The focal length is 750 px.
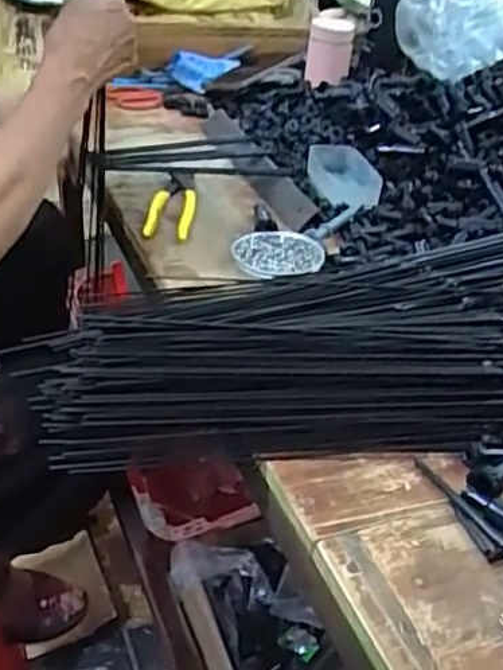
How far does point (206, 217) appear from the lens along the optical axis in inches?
32.03

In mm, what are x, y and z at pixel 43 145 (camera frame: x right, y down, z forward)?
(-173, -155, 655)

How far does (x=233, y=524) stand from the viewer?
3.381 feet

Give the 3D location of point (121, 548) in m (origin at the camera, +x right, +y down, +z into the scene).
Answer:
(-0.237, 0.389, 1.348)

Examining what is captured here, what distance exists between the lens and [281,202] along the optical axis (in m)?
0.827

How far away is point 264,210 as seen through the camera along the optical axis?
0.804 metres

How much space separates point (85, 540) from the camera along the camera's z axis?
134.8 cm

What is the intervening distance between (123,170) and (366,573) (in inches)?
22.36

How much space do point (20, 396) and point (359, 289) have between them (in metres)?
0.368

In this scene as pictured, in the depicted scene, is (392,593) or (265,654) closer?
(392,593)

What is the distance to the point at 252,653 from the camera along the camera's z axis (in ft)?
3.192

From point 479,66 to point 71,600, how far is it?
0.938m

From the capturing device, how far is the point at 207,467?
4.244 ft

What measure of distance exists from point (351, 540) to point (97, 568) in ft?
2.928

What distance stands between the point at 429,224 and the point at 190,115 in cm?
42.0

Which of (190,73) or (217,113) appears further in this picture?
(190,73)

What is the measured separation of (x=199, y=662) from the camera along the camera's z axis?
98.9 cm

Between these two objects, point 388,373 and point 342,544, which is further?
point 388,373

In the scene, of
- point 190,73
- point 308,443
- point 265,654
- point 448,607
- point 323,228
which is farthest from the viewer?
point 190,73

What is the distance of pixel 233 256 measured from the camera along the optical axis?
744 mm

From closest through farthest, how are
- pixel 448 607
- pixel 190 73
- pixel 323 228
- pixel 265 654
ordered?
1. pixel 448 607
2. pixel 323 228
3. pixel 265 654
4. pixel 190 73

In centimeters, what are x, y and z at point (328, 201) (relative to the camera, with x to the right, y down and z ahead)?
(8.6, -14.6, 84.8)

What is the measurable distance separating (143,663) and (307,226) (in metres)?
0.770
